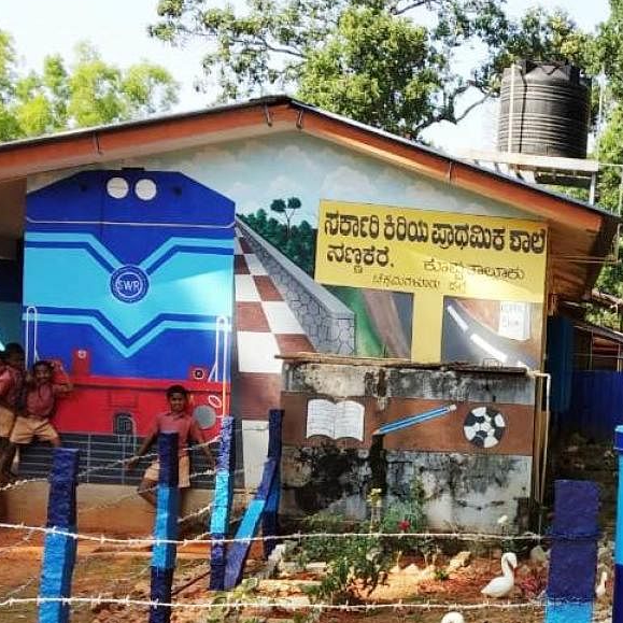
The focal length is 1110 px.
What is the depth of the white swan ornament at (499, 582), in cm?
816.4
